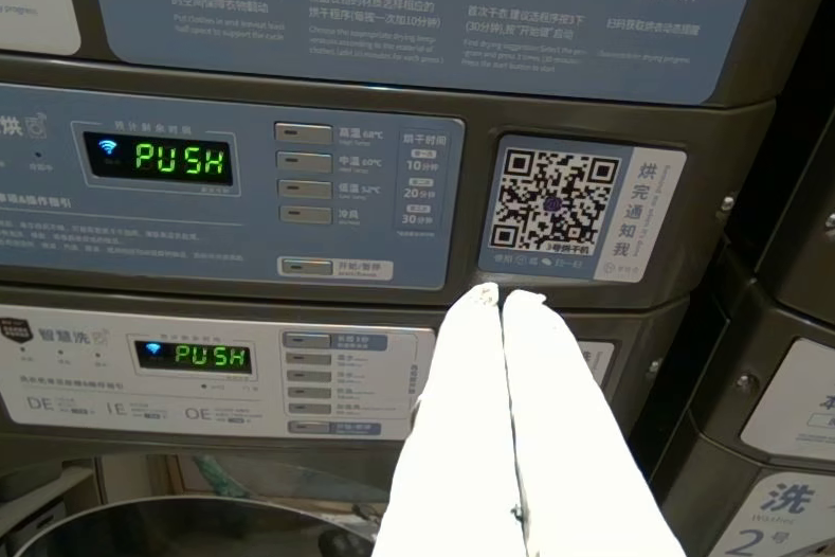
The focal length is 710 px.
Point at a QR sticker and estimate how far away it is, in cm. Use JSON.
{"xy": [556, 185], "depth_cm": 37.6}
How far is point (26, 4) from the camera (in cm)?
29.5
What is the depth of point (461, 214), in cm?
38.0
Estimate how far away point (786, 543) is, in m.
0.608
